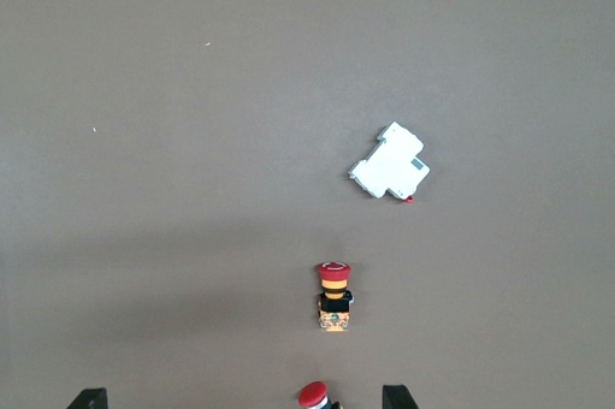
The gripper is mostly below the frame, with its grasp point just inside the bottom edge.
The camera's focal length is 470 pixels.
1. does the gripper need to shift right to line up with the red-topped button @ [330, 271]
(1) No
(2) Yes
2
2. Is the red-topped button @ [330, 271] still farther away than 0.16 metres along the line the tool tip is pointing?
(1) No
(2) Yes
2
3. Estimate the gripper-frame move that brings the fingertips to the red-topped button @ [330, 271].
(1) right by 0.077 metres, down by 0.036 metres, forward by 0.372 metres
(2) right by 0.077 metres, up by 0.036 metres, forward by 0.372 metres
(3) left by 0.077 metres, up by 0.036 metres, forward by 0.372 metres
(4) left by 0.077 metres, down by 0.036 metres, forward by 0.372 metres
1
